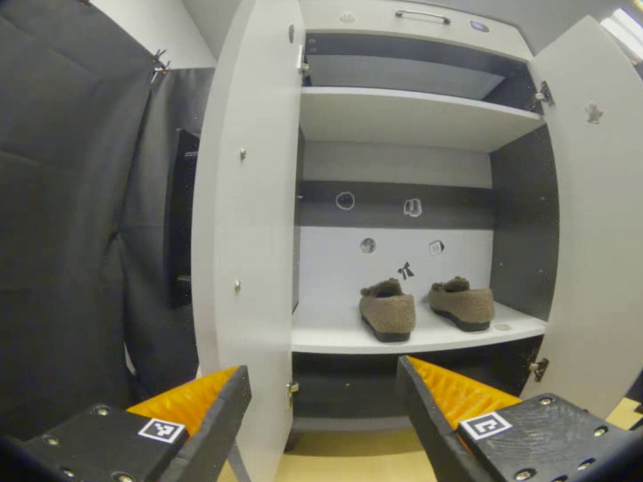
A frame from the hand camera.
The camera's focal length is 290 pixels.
Which is the more distant of the point at (342, 122) and the point at (340, 24)? point at (342, 122)
At what distance from the camera does the point at (271, 77) appear? I need it in centimetres. 23.9
Give the depth of the point at (382, 22) relative to the camera. I need it in centimetres. 41.0
Range to the point at (398, 33)? I need it in centimetres. 41.4
Along the viewing direction, how far away is the point at (354, 135)? I need it in centimetres. 65.3
Tell me the distance from the viewpoint to the point at (255, 235). I need it in centimetres. 23.6
need distance the point at (255, 235) to the point at (342, 122)
I need it in centimetres. 46.1
